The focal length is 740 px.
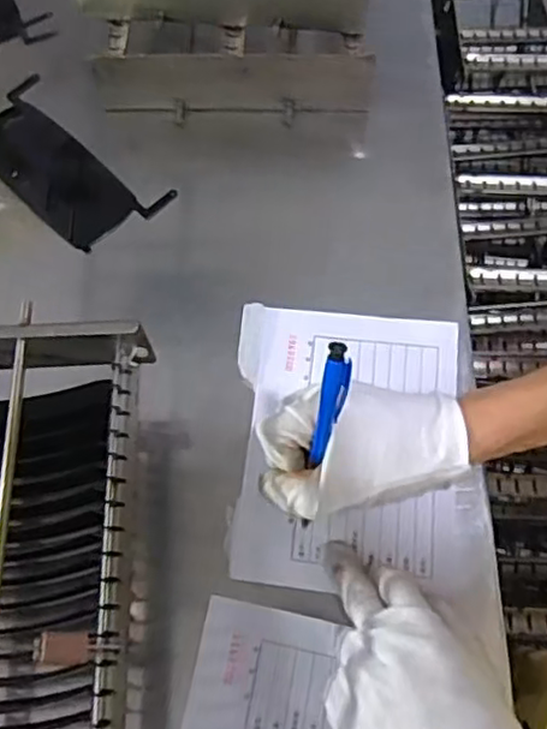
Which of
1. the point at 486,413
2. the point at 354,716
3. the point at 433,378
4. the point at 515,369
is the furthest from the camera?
the point at 515,369

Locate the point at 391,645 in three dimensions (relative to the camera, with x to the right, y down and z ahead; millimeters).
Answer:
(55, 133, 367)

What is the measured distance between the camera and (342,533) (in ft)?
1.477

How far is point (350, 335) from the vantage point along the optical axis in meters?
0.491

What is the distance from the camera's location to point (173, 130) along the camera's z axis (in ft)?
1.895

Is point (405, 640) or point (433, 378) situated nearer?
point (405, 640)

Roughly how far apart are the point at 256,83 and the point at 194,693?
0.411 metres

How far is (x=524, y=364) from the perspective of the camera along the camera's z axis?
554 millimetres

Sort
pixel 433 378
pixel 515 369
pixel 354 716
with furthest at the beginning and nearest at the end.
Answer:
pixel 515 369 > pixel 433 378 > pixel 354 716

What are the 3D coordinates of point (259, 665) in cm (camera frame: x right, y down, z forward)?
(-0.9, 16.6, 42.5)

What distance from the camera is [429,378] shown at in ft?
1.590

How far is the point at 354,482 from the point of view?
0.404m

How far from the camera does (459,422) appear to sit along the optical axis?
416mm

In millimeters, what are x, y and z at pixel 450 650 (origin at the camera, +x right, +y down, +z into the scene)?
(82, 133, 363)

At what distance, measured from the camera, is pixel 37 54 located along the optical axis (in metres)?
0.600

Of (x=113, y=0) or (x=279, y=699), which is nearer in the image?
(x=279, y=699)

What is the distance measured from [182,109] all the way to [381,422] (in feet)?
1.017

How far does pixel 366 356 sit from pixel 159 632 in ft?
0.748

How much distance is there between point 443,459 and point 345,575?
3.23 inches

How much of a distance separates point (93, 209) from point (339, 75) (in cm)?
23.0

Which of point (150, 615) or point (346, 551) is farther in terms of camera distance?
point (150, 615)

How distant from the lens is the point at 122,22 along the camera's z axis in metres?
0.531

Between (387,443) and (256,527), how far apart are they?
101 mm
